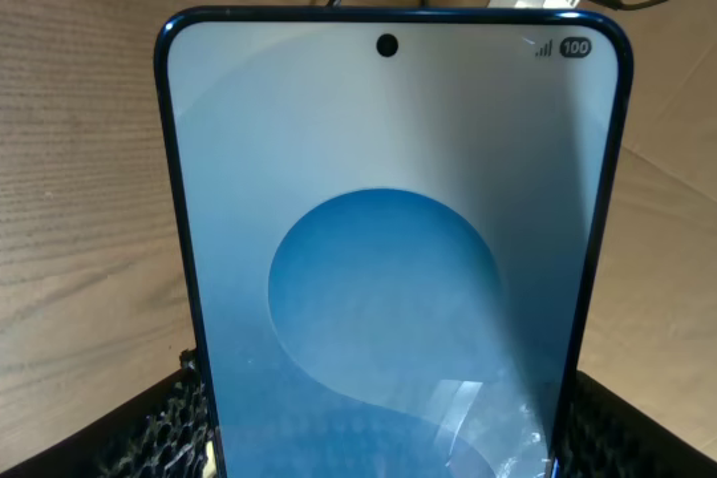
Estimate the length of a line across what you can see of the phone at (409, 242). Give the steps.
Real size ≈ 7.0 cm
Edges: (181, 241), (599, 244)
Apparent size = √((599 - 181)² + (244 - 241)²) = 418 px
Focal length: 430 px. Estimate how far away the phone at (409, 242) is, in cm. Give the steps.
Distance = focal length · real size / apparent size = 430 · 7.0 / 418 = 7.2 cm
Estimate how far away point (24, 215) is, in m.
0.187
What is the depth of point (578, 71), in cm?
6.3
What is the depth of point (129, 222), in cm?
23.4
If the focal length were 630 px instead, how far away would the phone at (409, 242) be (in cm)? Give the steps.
Distance = focal length · real size / apparent size = 630 · 7.0 / 418 = 10.6 cm
